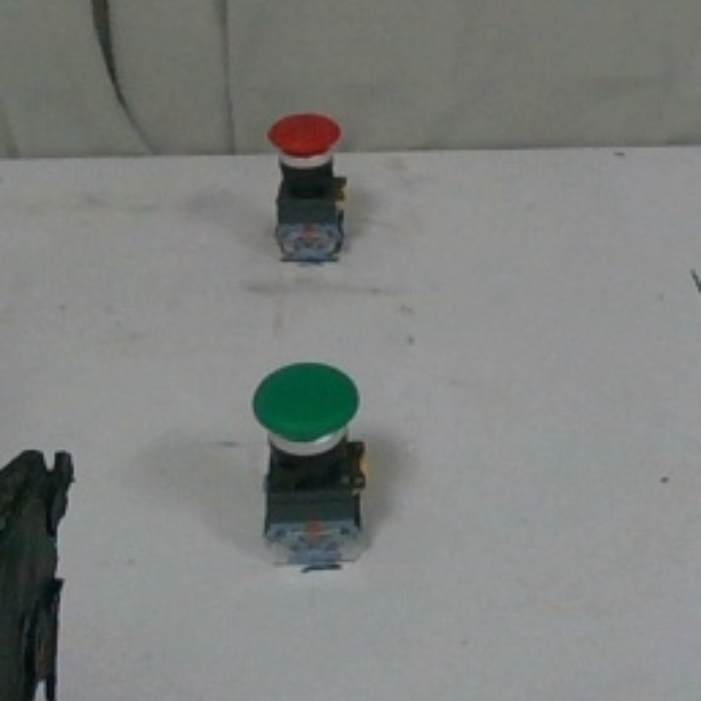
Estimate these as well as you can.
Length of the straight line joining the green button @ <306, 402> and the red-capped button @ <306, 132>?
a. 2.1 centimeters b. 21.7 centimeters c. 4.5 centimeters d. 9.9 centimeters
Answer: b
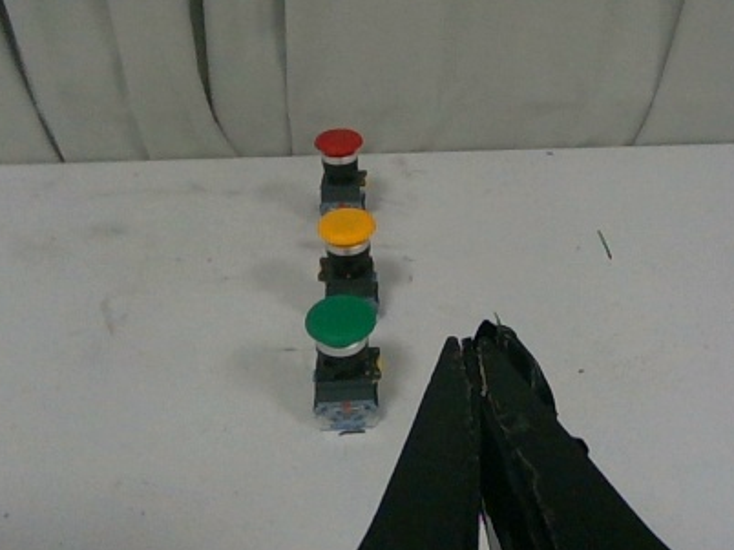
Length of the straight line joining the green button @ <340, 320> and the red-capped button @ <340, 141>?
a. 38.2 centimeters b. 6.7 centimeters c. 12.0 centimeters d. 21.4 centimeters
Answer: d
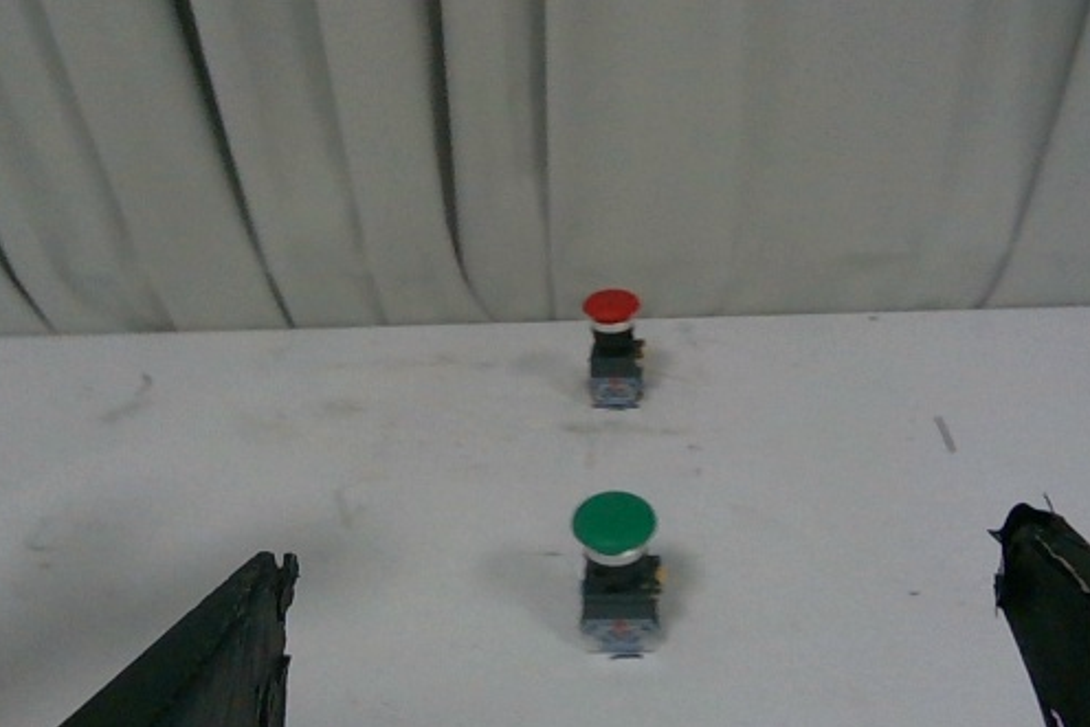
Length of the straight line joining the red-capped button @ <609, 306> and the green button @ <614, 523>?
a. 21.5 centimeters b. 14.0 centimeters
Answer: a
